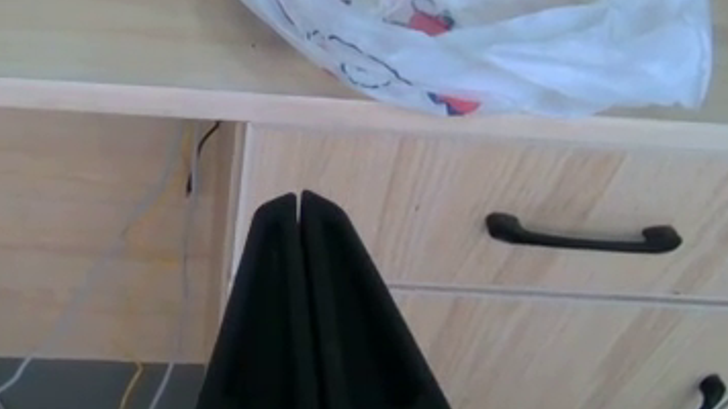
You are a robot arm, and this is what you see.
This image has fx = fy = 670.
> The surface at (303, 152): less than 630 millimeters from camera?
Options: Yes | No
Yes
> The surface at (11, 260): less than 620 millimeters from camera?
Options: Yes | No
No
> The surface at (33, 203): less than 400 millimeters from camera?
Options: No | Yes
No
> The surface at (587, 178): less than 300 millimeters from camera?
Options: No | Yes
No
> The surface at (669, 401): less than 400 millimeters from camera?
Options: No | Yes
No
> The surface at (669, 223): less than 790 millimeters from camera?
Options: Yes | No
Yes
